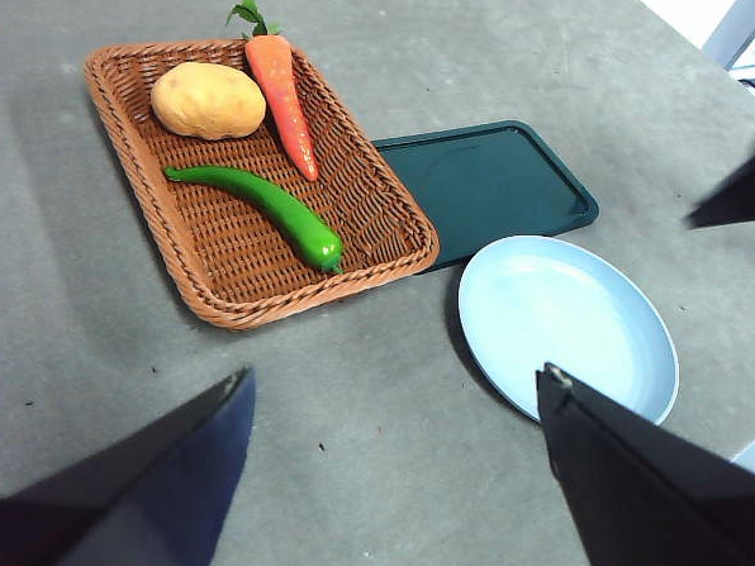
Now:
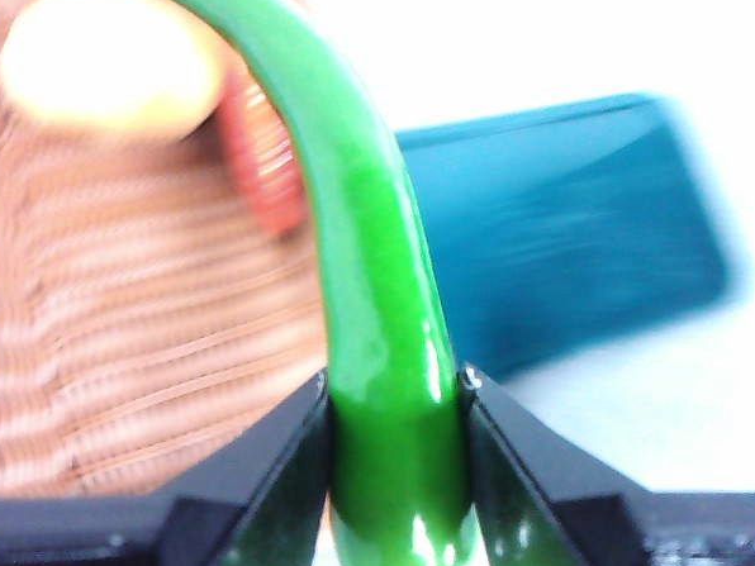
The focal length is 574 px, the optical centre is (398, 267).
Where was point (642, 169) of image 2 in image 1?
[515, 156]
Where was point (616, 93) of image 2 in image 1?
[489, 122]
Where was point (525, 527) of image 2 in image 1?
moved
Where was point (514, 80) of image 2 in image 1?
[428, 117]
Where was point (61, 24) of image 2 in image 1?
[190, 68]
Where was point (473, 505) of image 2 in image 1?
moved
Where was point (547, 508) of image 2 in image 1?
on the gripper
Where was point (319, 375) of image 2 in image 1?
moved
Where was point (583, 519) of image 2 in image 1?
on the gripper
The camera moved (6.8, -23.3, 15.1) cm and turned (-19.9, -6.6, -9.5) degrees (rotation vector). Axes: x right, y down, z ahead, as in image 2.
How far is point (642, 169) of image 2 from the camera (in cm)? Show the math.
Same point in image 1: (515, 156)
Lens distortion: small
With the camera's turn undone = (515, 156) rotated by (19.9, 6.6, 9.5) degrees = (646, -51)
Parallax in y = -51 - 169 = -220 px
Pixels from centre = -51 - 267 = -318 px
Depth = (focal length · move down - pixels from centre · move ahead) / parallax = (574 · (-23.3) - (-318) · 15.1) / (-220) = (-13374.2 - (-4801.8)) / (-220) = -8572.4 / (-220) = 39.0 cm
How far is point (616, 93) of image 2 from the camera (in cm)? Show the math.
Same point in image 1: (489, 122)
Lens distortion: small
With the camera's turn undone = (489, 122) rotated by (19.9, 6.6, 9.5) degrees = (627, -101)
Parallax in y = -101 - 93 = -194 px
Pixels from centre = -101 - 267 = -368 px
Depth = (focal length · move down - pixels from centre · move ahead) / parallax = (574 · (-23.3) - (-368) · 15.1) / (-194) = (-13374.2 - (-5556.8)) / (-194) = -7817.4 / (-194) = 40.3 cm
